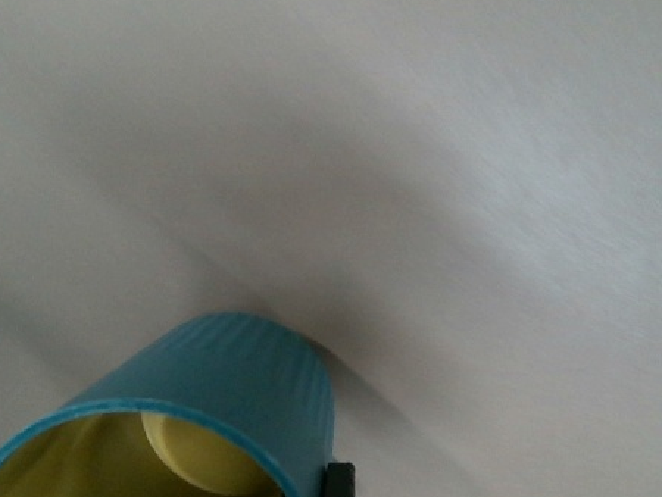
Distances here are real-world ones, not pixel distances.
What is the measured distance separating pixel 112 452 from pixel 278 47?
0.504ft

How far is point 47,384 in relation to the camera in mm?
237

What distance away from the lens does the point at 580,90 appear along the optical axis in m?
0.195

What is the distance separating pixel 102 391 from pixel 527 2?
0.583 feet

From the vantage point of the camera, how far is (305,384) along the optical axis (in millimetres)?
187

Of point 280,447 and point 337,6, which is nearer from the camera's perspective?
point 280,447

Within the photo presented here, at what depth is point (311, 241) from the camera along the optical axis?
0.214 meters

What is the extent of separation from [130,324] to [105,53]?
0.102 m

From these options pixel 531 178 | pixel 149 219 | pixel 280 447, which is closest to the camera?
pixel 280 447

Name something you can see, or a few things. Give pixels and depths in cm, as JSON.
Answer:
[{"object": "cup", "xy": [231, 387], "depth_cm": 14.7}]

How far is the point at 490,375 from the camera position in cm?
21.2

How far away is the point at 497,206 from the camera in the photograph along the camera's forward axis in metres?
0.204

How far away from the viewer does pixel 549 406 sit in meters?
0.210

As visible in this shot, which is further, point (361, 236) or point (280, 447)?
point (361, 236)

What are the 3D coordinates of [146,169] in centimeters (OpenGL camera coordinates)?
(-6.9, 2.9, -21.9)

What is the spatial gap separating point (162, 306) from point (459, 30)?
150mm

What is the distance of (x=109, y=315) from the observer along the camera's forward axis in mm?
229

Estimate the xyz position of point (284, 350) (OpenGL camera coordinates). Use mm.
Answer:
(-16, -36, -197)
